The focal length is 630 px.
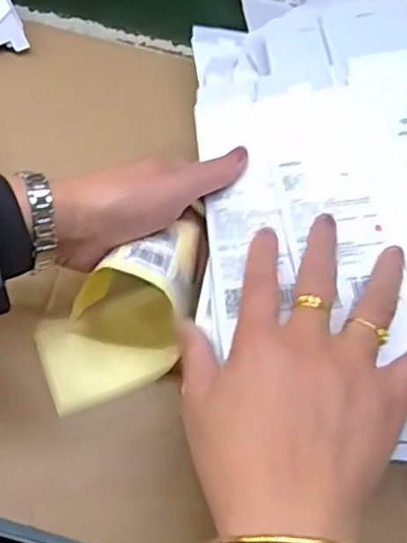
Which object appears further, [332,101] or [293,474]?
[332,101]

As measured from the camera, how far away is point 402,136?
1.375 feet

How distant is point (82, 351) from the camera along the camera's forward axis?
432 millimetres

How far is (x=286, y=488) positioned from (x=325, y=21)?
332mm

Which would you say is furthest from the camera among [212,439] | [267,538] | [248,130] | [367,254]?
[248,130]

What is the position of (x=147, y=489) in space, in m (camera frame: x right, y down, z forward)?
(-0.036, 0.136, 0.405)

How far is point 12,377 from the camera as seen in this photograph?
0.427 metres

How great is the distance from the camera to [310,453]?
29.0 cm

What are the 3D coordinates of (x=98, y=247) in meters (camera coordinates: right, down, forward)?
(-0.064, -0.015, 0.373)

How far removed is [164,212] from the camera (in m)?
0.375

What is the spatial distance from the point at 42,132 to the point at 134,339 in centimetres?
19.9

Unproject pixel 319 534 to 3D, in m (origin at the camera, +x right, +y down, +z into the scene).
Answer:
(0.046, 0.106, 0.272)

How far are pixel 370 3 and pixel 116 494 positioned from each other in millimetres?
389

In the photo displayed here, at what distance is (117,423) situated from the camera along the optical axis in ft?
1.387

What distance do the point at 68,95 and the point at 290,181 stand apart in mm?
227

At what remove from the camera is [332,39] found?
0.449 m

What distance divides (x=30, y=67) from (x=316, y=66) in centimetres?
25.5

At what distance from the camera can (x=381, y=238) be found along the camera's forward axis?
392 millimetres

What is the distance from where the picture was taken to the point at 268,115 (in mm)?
432

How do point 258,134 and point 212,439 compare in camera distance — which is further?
point 258,134

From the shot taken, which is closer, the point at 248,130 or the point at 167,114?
the point at 248,130

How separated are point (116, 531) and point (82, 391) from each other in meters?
0.088

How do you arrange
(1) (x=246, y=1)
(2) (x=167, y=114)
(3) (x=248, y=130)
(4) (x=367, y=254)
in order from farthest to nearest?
(1) (x=246, y=1)
(2) (x=167, y=114)
(3) (x=248, y=130)
(4) (x=367, y=254)
